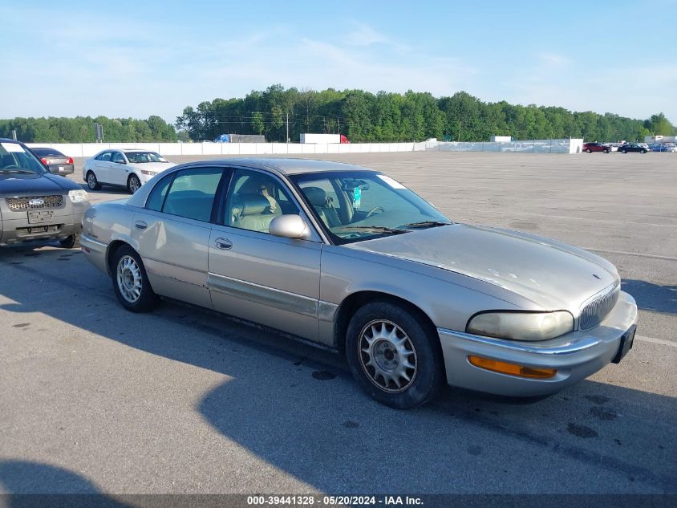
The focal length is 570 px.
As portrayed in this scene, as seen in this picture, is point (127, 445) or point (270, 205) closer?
point (127, 445)

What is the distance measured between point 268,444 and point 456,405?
1251 millimetres

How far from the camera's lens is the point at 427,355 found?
3386 millimetres

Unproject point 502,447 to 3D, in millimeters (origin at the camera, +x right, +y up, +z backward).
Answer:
(902, -1062, -3159)

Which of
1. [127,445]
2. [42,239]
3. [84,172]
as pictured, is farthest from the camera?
[84,172]

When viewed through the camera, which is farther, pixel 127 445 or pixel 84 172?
pixel 84 172

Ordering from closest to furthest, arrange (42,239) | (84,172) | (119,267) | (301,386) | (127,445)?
(127,445)
(301,386)
(119,267)
(42,239)
(84,172)

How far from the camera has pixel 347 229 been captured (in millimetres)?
4144

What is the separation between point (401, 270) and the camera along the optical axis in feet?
11.5

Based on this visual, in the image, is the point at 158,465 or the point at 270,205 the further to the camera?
the point at 270,205

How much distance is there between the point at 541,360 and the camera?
121 inches

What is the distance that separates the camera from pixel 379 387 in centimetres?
366

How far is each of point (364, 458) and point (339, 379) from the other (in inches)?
41.7

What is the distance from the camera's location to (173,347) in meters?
4.65

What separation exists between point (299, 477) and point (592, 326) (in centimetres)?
196

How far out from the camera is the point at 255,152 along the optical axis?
201 feet

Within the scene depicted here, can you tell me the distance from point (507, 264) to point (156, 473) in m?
2.34

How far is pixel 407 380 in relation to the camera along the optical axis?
3529mm

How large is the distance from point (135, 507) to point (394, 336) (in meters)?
1.69

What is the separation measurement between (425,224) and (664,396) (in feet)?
6.61

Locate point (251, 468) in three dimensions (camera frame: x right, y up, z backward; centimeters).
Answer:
(-45, -110, -295)

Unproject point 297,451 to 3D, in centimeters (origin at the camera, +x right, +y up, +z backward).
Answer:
(-22, -107, -311)

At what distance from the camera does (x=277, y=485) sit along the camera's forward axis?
2.80 meters
